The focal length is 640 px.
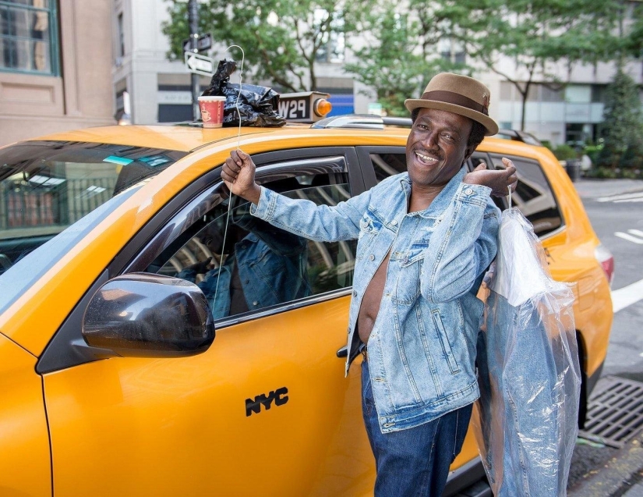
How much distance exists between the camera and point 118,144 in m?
2.25

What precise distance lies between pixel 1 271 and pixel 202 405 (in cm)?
70

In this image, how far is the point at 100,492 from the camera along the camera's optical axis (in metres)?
1.58

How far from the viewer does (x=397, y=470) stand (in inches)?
80.9

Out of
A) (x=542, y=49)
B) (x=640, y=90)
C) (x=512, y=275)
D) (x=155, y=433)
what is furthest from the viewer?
(x=640, y=90)

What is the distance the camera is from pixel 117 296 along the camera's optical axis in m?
1.55

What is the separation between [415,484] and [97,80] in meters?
11.6

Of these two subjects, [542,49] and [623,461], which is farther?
[542,49]

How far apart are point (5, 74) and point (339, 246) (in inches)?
418

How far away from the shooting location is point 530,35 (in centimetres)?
2238

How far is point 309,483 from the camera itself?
2094 millimetres

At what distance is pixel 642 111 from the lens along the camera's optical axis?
29391 millimetres

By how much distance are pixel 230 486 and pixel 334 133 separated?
1380mm

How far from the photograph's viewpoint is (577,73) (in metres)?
38.5

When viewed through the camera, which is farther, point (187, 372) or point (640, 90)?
point (640, 90)

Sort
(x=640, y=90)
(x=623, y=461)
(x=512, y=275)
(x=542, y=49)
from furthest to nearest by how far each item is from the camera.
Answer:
(x=640, y=90) > (x=542, y=49) > (x=623, y=461) > (x=512, y=275)

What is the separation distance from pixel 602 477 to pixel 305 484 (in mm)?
2190

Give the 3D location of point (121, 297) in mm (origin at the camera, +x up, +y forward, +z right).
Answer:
(-119, 1544, -486)

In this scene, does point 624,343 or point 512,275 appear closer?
point 512,275

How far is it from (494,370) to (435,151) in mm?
775

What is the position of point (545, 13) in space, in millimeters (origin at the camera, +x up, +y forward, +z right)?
(8130, 22047, 7752)

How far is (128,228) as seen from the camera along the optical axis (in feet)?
5.82

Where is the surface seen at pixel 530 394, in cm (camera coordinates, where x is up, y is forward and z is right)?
(-47, 205, 67)
